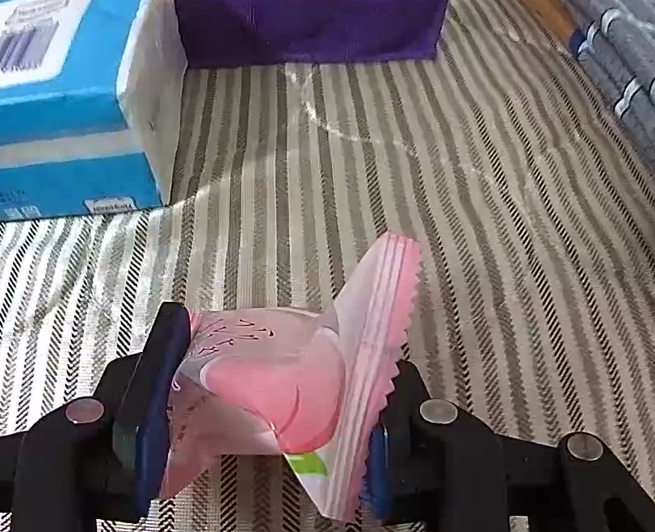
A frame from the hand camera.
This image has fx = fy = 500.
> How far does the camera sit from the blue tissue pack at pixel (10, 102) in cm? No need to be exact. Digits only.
12
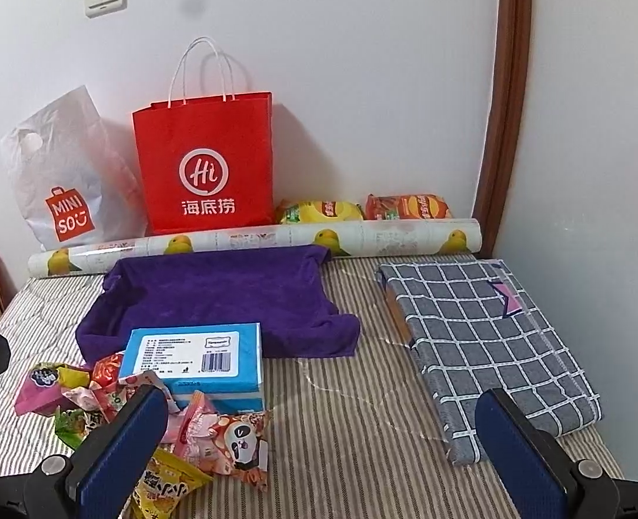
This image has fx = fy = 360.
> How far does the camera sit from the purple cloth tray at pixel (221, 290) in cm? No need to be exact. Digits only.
55
